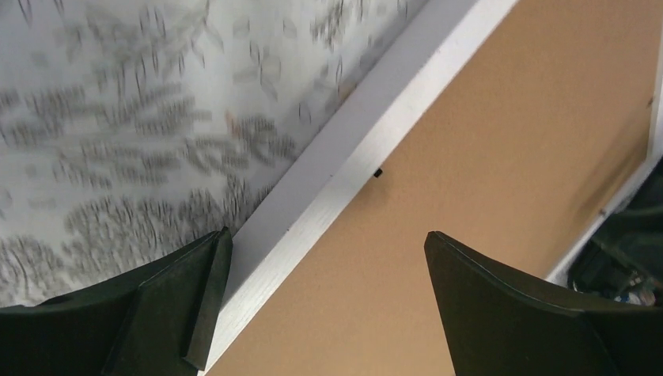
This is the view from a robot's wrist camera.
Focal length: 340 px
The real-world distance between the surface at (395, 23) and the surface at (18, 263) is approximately 172 millimetres.
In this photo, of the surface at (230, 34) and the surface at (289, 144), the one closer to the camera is the surface at (230, 34).
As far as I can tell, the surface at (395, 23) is 149 millimetres from the camera.
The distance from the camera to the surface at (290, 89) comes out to 139 millimetres.
